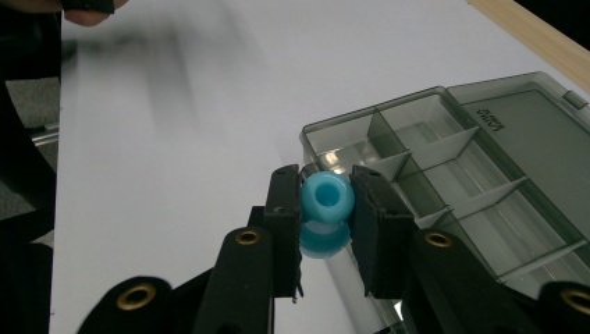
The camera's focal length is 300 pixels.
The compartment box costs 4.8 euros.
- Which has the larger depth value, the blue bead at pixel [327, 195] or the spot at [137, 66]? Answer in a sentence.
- Of the blue bead at pixel [327, 195] and the spot at [137, 66], the one sitting further away is the spot at [137, 66].
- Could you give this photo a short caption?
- A black gripper holds a small blue piece beside a clear divided box.
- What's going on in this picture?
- A black gripper is holding a small, round, light blue object with a hole in it over a white surface, next to an open see-through compartment box.
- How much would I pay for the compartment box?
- 4.8 euros
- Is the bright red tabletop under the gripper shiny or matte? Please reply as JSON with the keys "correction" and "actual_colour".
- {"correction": "The tabletop isn't bright red", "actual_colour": "white"}
